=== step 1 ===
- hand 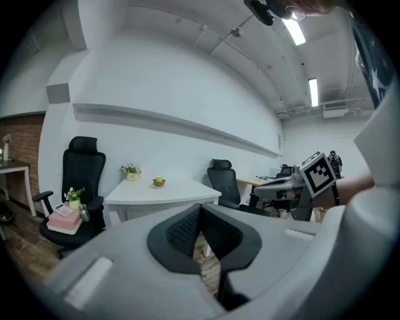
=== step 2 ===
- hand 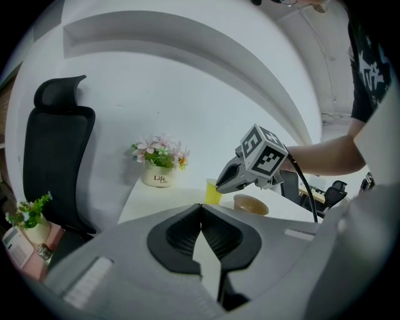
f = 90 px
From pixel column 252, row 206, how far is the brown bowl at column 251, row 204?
0.6 centimetres

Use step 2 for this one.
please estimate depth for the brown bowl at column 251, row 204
25.9 centimetres

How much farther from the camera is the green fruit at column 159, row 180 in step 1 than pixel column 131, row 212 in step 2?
58.4 centimetres

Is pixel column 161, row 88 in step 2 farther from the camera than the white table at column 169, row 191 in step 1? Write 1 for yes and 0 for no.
0

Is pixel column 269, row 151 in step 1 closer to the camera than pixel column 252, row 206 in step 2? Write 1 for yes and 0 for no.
0

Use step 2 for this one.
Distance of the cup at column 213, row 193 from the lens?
27.5 centimetres

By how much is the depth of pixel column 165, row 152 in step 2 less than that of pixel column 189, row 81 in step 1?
76.8 centimetres

